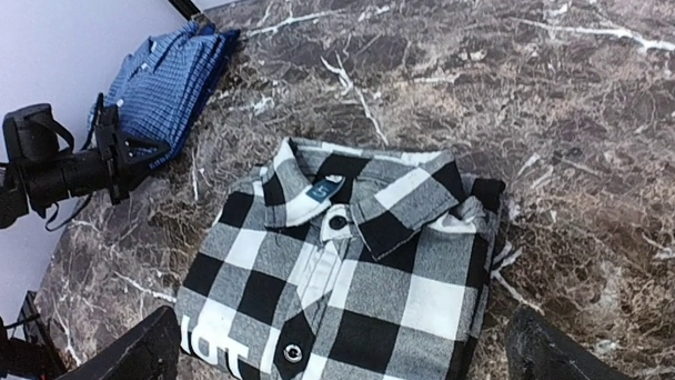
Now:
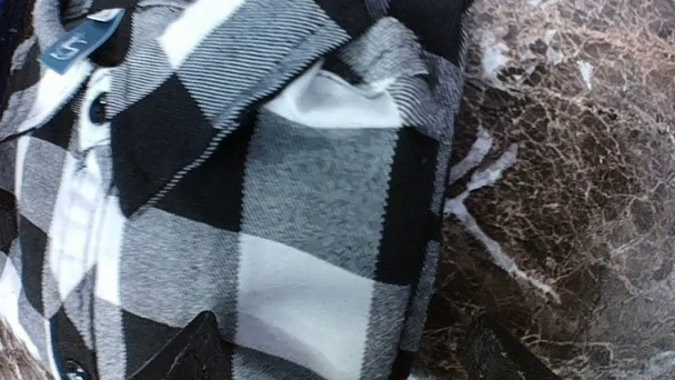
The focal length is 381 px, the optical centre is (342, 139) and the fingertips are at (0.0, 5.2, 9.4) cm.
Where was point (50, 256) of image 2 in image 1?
[292, 289]
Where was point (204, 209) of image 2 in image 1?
[398, 263]
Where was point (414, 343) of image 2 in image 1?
[477, 334]
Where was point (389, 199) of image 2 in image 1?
[471, 258]
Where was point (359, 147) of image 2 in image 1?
[460, 241]
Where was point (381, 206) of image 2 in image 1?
[468, 260]
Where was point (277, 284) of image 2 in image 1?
[424, 296]
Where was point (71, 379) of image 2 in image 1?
[285, 356]
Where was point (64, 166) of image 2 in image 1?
[302, 248]
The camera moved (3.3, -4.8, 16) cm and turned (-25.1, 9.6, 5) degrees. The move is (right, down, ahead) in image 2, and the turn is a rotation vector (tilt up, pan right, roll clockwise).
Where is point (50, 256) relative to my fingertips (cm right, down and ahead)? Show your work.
In image 1: (292, 289)
Lens distortion: too large to triangulate
Estimated depth ≈ 10.9 cm
Right of the camera ≈ -10.9 cm
Down from the camera ≈ 4.4 cm
From the fingertips = (right, down, depth) − fingertips = (-10.9, 4.4, 10.9) − (0.0, 5.2, 9.4) = (-10.9, -0.8, 1.5) cm
If I closed now, would that point be between the fingertips? no
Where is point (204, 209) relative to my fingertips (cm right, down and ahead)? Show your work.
In image 1: (398, 263)
Lens distortion: too large to triangulate
Estimated depth ≈ 9.5 cm
Right of the camera ≈ -3.6 cm
Down from the camera ≈ 1.8 cm
From the fingertips = (right, down, depth) − fingertips = (-3.6, 1.8, 9.5) − (0.0, 5.2, 9.4) = (-3.6, -3.4, 0.1) cm
If I closed now, would that point be between the fingertips? no
